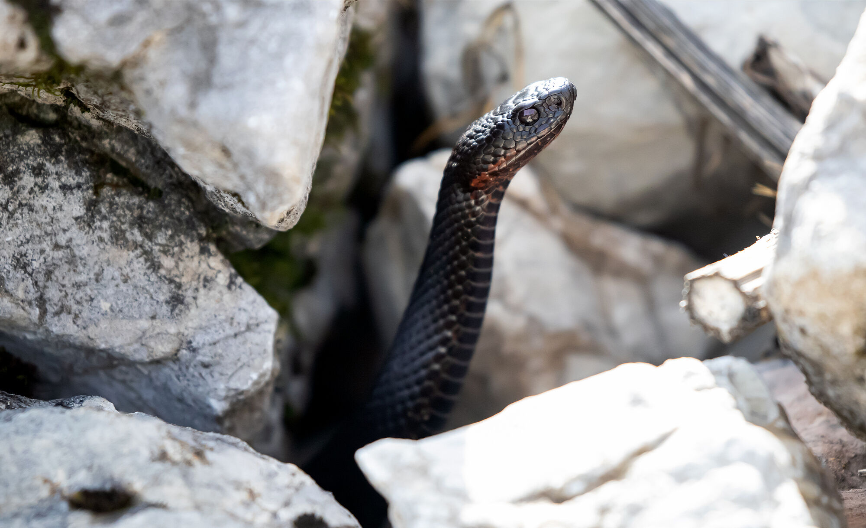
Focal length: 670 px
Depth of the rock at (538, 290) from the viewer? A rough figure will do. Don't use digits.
Fifteen centimetres
